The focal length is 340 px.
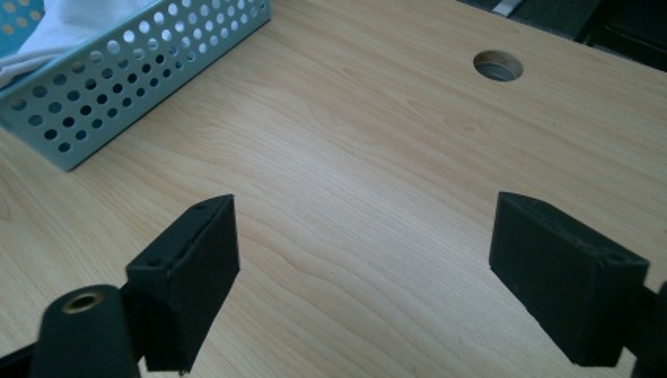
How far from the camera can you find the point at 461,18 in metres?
0.40

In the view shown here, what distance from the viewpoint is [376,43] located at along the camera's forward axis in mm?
371

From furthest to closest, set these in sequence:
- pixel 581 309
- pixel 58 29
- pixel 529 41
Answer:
pixel 529 41, pixel 58 29, pixel 581 309

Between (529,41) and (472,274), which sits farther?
(529,41)

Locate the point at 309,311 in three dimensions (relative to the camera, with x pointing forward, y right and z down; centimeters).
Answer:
(22.2, -1.5, 7.9)

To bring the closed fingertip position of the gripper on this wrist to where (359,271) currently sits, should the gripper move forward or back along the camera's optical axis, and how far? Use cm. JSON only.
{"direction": "forward", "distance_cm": 12.3}

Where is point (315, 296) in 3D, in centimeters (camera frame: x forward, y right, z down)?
(22.7, -1.2, 7.2)

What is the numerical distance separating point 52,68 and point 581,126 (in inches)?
16.52

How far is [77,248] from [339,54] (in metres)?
0.29

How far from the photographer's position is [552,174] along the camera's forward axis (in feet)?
0.91

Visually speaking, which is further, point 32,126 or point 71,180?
point 71,180

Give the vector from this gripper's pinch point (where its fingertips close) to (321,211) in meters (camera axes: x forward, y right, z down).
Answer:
(0.149, -0.017, 0.011)

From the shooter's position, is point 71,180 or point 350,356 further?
point 71,180

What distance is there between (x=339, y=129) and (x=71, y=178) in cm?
22.8

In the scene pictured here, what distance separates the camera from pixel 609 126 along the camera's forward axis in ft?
1.00

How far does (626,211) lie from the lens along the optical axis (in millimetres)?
258

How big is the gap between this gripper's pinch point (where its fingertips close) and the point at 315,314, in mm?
134

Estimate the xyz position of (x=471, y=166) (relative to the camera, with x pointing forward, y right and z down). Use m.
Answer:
(0.282, 0.114, -0.019)

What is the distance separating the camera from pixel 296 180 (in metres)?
0.28

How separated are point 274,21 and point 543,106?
300 millimetres

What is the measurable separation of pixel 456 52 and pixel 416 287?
10.25 inches

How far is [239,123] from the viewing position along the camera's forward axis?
0.31 metres

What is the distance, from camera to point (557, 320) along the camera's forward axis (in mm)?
73

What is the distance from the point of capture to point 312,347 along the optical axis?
211 mm

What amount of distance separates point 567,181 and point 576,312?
250 millimetres

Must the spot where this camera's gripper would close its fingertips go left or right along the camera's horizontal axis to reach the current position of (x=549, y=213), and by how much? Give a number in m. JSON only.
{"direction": "right", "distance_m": 0.043}

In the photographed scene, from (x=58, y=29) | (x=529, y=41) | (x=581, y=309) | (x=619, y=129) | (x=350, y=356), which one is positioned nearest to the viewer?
(x=581, y=309)
